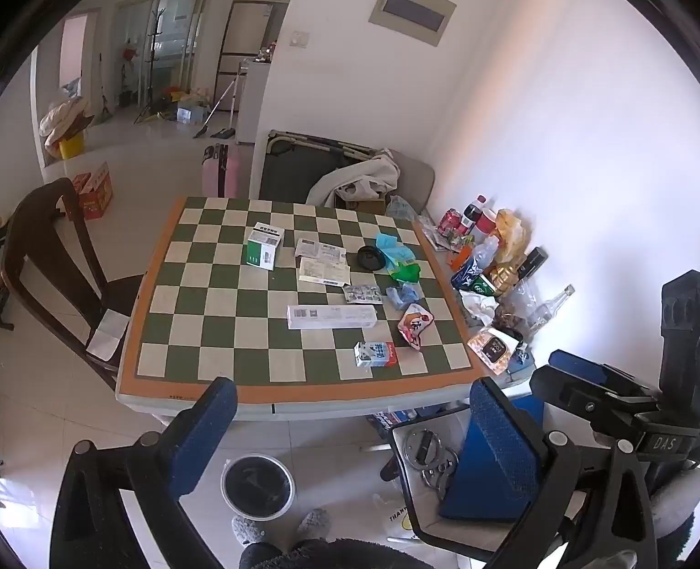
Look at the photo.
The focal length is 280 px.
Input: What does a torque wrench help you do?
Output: It helps you tighten a bolt or nut to a specific torque.
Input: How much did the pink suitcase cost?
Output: I can't tell from the photo.
Input: Would you say the blister pack at pixel column 361, row 292 lies more than 60 centimetres from where the camera is? Yes or no?
Output: yes
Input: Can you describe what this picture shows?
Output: A table with a checkered top holds small boxes and packets in a home interior, with bottles and snacks cluttered by the wall and black gripper parts in the foreground.
Input: I'm trying to tell which is farther from the camera, the stool at pixel column 421, row 506 or the lined bin at pixel column 258, row 485.
Output: the lined bin
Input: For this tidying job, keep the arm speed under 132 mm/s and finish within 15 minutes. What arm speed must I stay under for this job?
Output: 132 mm/s
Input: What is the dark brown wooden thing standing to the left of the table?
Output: It is a wooden chair.
